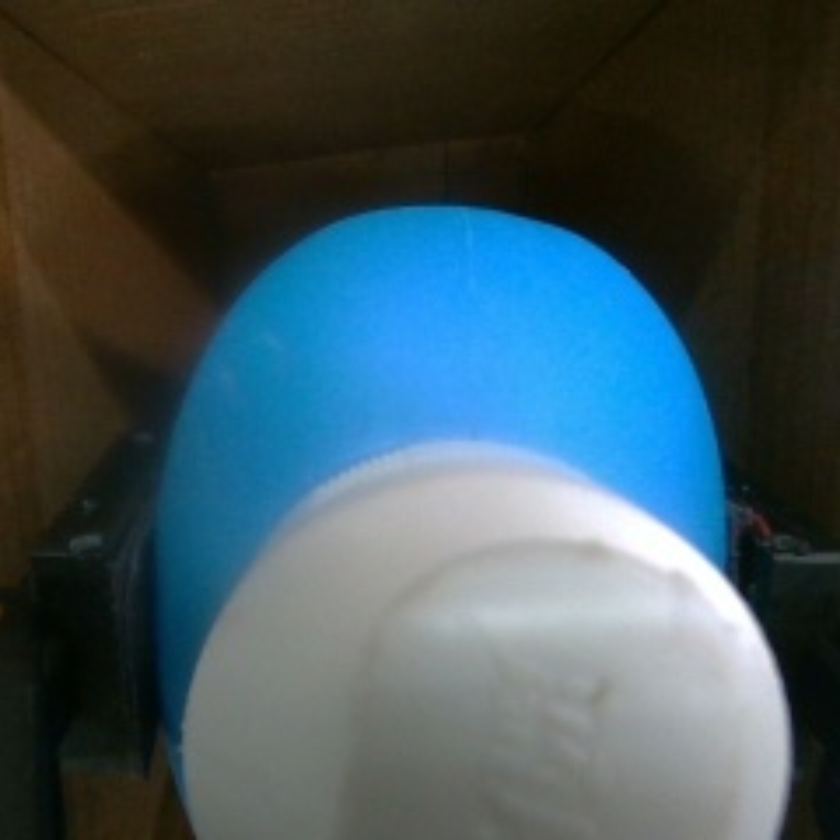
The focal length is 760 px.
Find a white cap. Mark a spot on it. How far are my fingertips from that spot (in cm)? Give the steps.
Where the fingertips would meet: at (390, 471), depth: about 11.4 cm
White cap: at (488, 673), depth: about 5.4 cm
Forward = object depth - fingertip depth = 5.4 - 11.4 = -6.0 cm
Right of the fingertips: about 0.2 cm
Down from the fingertips: about 1.1 cm
Straight-line distance = sqrt(forward^2 + right^2 + down^2) = sqrt((-6.0)^2 + 0.2^2 + 1.1^2) = 6.1 cm
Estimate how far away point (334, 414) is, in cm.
7.2
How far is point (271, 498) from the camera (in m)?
0.073
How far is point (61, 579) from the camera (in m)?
0.073
